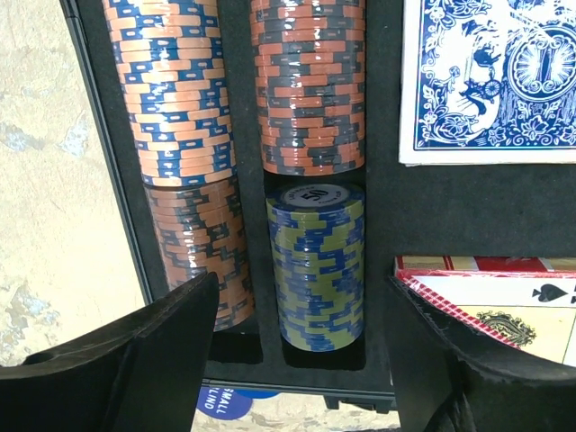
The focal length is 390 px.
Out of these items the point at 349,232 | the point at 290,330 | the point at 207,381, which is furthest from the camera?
the point at 207,381

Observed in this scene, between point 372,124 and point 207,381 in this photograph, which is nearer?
point 372,124

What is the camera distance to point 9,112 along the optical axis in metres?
0.228

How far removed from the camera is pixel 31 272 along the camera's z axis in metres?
0.275

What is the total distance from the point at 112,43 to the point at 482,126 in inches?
5.12

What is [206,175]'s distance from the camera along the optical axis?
14.8cm

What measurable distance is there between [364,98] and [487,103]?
41 mm

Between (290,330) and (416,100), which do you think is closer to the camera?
(416,100)

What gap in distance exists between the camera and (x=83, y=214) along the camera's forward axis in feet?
0.810

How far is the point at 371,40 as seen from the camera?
0.128 metres

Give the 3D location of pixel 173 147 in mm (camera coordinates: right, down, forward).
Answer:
(-41, -25, 142)

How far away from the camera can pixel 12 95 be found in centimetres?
22.3

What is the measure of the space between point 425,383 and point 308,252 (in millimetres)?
70

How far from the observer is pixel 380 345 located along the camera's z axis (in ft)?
0.590

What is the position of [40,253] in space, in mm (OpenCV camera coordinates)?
(-162, 25, 266)

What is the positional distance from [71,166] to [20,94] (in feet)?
0.147

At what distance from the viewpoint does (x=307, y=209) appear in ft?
0.467
